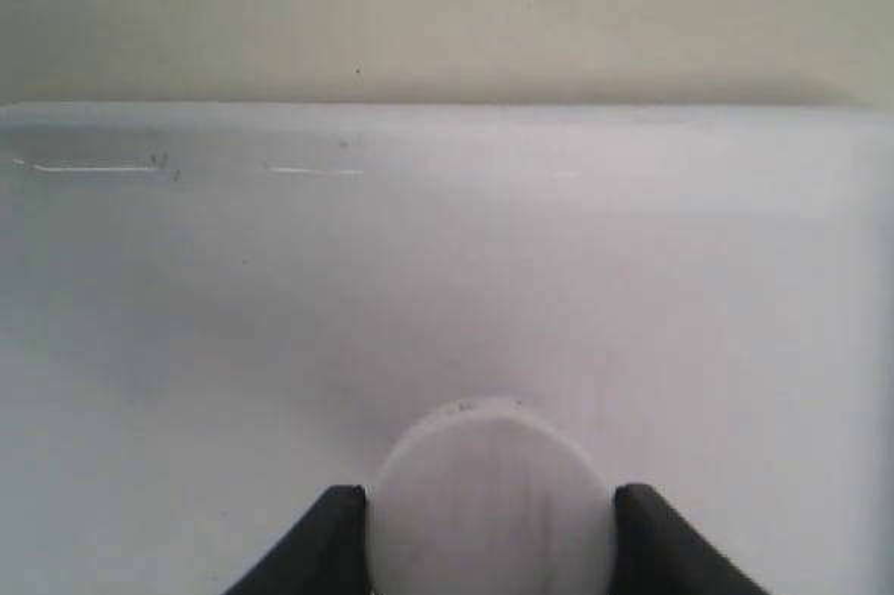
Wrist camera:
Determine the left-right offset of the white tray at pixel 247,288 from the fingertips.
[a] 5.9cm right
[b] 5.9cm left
b
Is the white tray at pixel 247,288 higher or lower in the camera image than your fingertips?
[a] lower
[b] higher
b
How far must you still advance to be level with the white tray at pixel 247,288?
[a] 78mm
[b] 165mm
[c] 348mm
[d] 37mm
a
